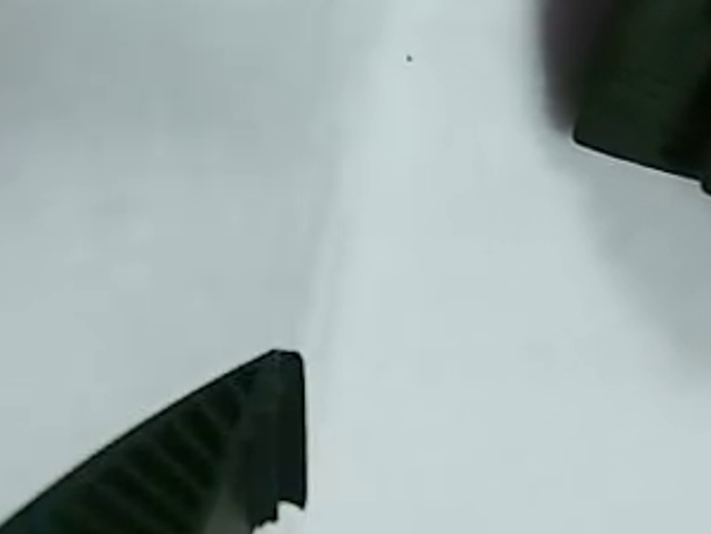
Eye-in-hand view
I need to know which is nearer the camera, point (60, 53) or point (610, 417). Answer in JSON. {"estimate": "point (60, 53)"}
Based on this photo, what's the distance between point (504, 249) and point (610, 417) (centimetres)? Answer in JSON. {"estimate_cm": 4.3}
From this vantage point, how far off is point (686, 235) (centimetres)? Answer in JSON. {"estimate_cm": 22.3}
